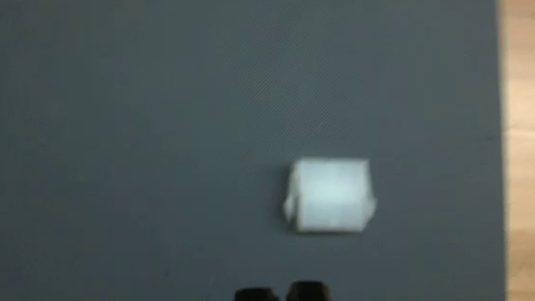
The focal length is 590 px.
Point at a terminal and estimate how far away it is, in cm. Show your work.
Position in the image: (329, 195)
Edges: (286, 195), (373, 195)
Apparent size = 373 - 286 = 87 px
Actual size ≈ 3.2 cm
Distance = focal length * actual size / apparent size = 590 * 3.2 / 87 = 21.7 cm
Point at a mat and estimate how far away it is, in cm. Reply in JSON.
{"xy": [139, 65], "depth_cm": 21.5}
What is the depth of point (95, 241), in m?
0.201
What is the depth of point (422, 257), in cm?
21.8
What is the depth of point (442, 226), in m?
0.221
